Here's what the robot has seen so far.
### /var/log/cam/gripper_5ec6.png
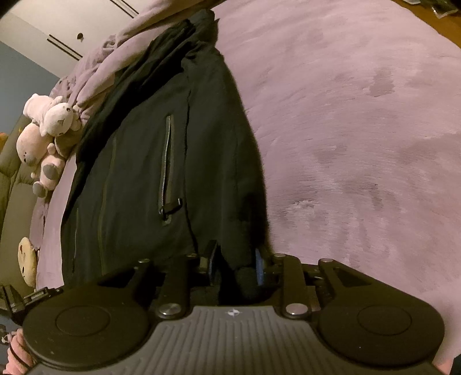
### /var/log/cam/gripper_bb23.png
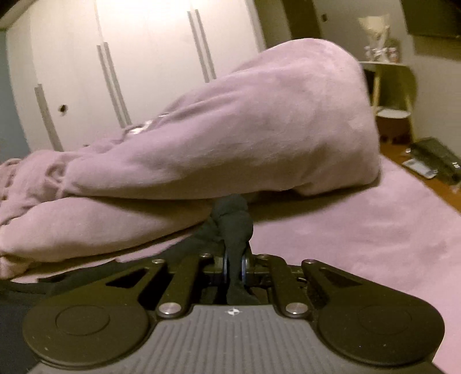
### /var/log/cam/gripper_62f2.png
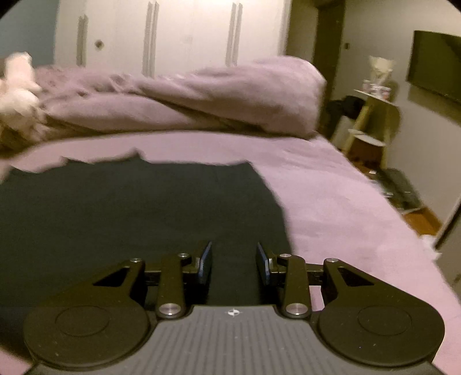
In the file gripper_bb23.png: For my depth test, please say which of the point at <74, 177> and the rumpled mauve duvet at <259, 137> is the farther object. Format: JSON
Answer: {"result": "point at <74, 177>"}
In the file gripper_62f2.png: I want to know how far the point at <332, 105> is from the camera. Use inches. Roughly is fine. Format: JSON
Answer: {"result_in": 81}
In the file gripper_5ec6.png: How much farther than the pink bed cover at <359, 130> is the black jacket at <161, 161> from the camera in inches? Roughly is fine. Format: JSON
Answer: {"result_in": 4}
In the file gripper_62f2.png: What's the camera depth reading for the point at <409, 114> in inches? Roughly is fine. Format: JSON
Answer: {"result_in": 51}
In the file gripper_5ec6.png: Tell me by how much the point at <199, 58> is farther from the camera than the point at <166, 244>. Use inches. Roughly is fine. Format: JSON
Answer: {"result_in": 4}
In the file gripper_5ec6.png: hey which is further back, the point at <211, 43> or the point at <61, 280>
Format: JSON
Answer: {"result": "point at <61, 280>"}
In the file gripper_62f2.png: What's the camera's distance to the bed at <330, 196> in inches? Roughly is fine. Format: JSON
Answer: {"result_in": 14}
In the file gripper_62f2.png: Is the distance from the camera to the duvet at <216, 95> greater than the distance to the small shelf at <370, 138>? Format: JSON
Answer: {"result": false}
